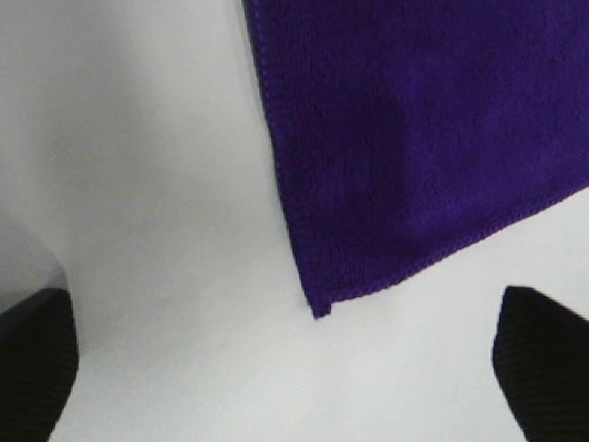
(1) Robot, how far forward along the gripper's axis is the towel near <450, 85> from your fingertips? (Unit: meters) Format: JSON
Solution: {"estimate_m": 0.048}
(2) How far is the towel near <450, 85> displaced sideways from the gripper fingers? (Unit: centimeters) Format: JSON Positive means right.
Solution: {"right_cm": 4.6}
